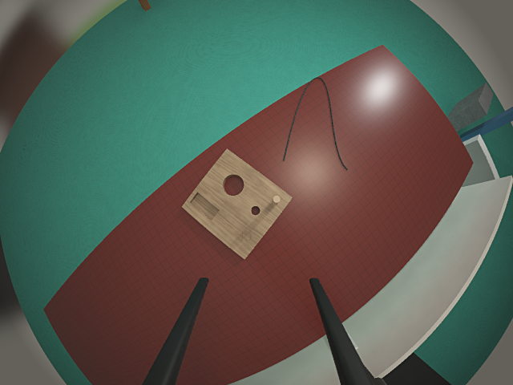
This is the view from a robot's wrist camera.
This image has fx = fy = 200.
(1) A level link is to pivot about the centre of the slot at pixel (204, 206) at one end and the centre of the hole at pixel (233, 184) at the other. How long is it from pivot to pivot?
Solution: approximately 8 cm
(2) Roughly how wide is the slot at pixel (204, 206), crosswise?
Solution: approximately 3 cm
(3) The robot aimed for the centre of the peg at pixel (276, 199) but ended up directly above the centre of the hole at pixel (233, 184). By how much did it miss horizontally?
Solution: approximately 10 cm
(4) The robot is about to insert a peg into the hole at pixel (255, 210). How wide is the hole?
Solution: approximately 2 cm
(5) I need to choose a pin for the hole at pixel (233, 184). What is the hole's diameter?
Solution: approximately 5 cm
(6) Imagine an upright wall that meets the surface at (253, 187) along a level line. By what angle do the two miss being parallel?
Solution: approximately 90°
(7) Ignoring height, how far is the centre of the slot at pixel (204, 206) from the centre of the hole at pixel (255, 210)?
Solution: approximately 12 cm
